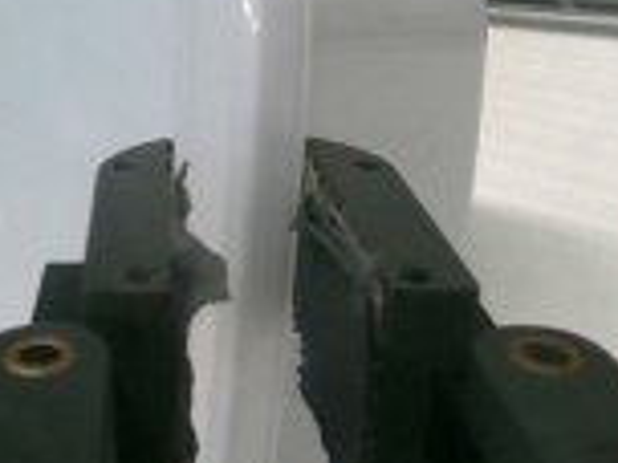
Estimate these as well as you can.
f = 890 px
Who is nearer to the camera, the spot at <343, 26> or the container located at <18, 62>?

the spot at <343, 26>

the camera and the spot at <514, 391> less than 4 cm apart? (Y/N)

N

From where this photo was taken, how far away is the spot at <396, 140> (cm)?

about 15.7 cm

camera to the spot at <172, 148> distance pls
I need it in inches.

about 4.4 in

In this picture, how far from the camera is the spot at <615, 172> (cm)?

about 19.8 cm

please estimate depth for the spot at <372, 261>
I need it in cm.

about 7.9 cm

